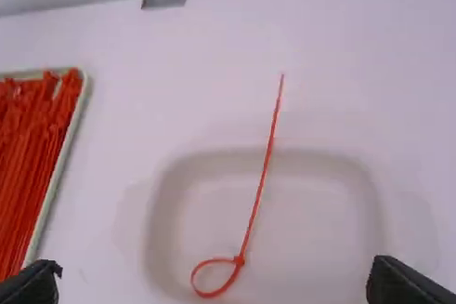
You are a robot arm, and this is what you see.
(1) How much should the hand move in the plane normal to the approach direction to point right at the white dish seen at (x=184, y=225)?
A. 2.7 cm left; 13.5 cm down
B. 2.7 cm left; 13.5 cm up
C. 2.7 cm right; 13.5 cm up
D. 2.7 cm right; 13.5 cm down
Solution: A.
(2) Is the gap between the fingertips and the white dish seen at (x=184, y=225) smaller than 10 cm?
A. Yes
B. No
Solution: B.
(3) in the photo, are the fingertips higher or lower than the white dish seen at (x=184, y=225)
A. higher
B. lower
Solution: B.
